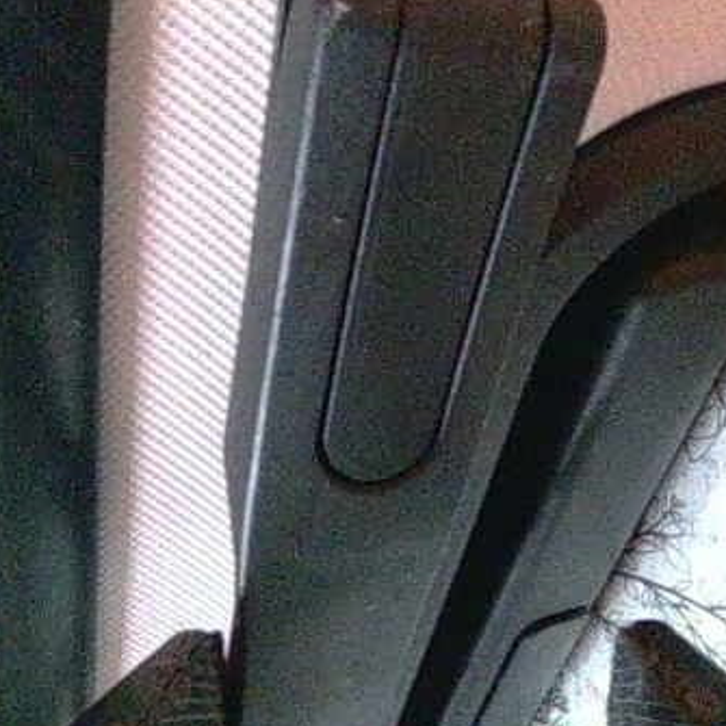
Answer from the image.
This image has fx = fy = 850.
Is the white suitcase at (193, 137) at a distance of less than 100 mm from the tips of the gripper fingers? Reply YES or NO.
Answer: YES.
